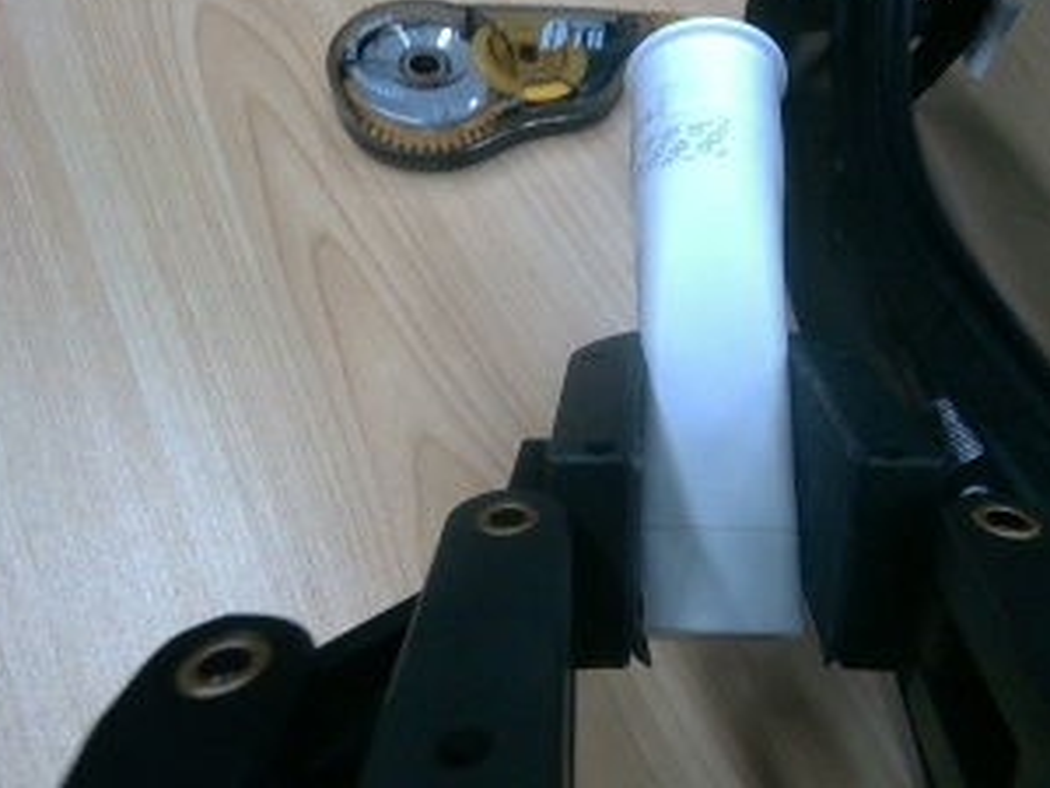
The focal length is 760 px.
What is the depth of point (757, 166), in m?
0.11
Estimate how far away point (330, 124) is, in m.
0.20
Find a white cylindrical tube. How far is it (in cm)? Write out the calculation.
Pixel: (705, 71)
Edge pixels: (641, 330), (784, 326)
Size in the image = √((784 − 641)² + (330 − 326)²) = 143 px
Real size ≈ 2.0 cm
Distance from the camera = focal length × real size ÷ size in the image = 760 × 2.0 ÷ 143 = 10.6 cm
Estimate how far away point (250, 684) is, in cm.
5.6
